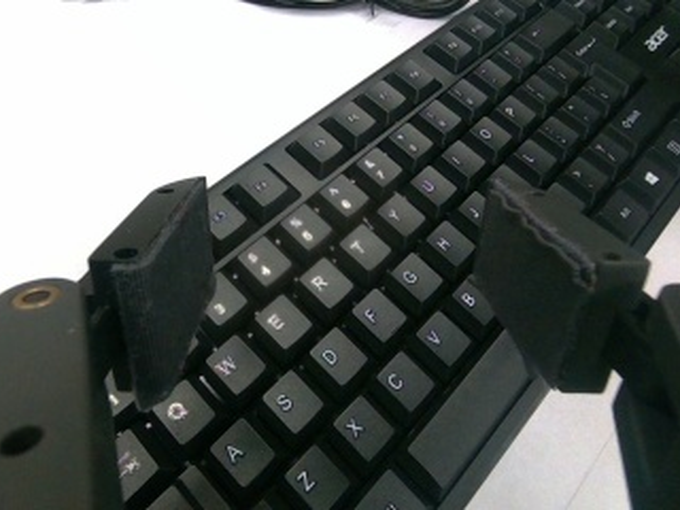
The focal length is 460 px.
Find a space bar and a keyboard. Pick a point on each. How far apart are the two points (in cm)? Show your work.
Space bar: pixel (440, 451), depth ≈ 13.0 cm
Keyboard: pixel (360, 392), depth ≈ 13.9 cm
Offset in the image plane ≈ 2.6 cm
Depth offset = 13.9 - 13.0 = 0.9 cm
Straight-line distance = √(offset in the image plane² + depth offset²) = √(2.6² + 0.9²) = 2.8 cm
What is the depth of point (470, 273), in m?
0.160
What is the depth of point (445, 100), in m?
0.191
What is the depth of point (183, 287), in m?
0.095
